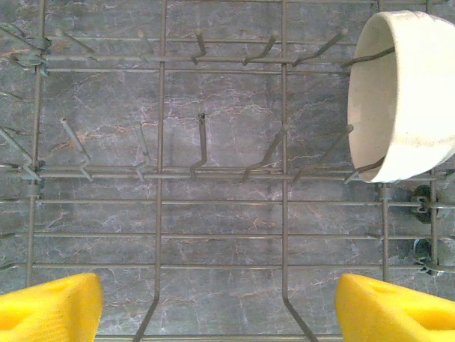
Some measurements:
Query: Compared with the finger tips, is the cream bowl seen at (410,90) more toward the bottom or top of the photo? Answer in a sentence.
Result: The cream bowl seen at (410,90) is closer to the top edge than the finger tips.
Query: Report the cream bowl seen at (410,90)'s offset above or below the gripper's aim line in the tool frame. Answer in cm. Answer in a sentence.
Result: The up/down offset of the cream bowl seen at (410,90) from the tool axis, in the gripper frame, is 4.7 cm up.
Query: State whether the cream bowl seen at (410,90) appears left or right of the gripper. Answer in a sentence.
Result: Relative to my fingers, the cream bowl seen at (410,90) is on my right.
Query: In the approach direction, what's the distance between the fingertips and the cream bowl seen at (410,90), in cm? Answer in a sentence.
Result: Counting only the direction the gripper points, the cream bowl seen at (410,90) is ahead of the jaw tips by 9.1 cm.
